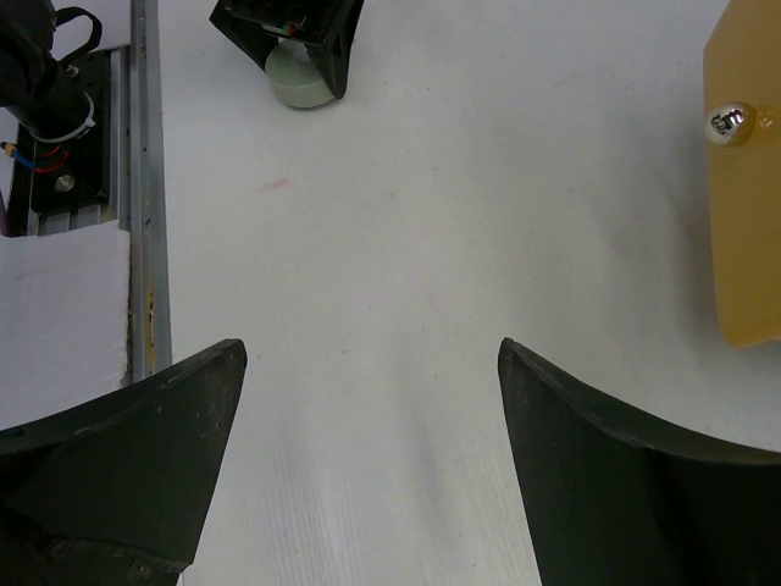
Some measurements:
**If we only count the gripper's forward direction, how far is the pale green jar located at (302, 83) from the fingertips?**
I'd say 13.7 in.

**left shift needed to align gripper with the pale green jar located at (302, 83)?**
yes

